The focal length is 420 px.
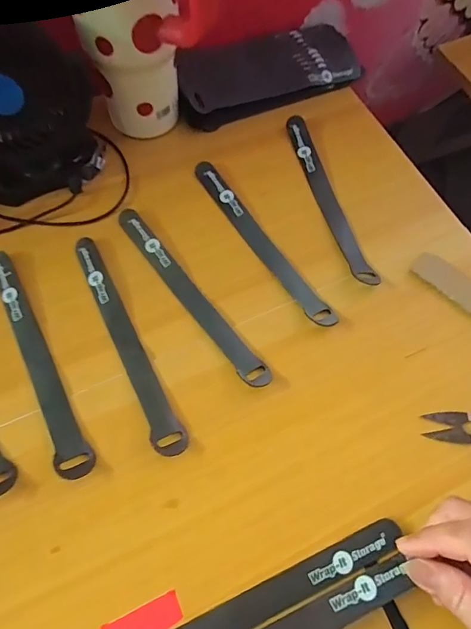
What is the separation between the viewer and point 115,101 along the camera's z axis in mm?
378

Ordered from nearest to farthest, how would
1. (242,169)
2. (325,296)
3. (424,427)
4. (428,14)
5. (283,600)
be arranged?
1. (283,600)
2. (424,427)
3. (325,296)
4. (242,169)
5. (428,14)

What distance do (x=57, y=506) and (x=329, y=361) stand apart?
218mm

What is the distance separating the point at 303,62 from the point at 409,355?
0.328m

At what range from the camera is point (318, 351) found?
1.077ft

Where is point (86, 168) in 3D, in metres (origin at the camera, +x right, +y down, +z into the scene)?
(-0.138, -0.135, 0.385)

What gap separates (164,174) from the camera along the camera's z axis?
1.296 ft

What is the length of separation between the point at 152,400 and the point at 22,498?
105 mm

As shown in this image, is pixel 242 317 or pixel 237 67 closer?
pixel 242 317

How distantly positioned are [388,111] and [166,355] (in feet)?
1.845

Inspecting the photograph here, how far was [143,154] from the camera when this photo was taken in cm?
40.6

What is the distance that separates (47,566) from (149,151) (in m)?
0.352

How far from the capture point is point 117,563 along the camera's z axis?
27.1cm

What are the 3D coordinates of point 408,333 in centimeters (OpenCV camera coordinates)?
(14.0, 1.5, 33.8)

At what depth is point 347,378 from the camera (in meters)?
0.321

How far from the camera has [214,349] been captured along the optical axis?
326 mm

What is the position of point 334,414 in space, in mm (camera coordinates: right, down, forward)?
(74, 74, 310)

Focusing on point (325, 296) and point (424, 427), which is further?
point (325, 296)

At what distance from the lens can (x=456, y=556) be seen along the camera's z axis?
23.7cm

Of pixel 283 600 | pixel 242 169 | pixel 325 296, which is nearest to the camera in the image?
pixel 283 600

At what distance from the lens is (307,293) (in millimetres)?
351

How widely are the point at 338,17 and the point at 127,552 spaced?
0.561m

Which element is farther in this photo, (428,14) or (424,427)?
(428,14)
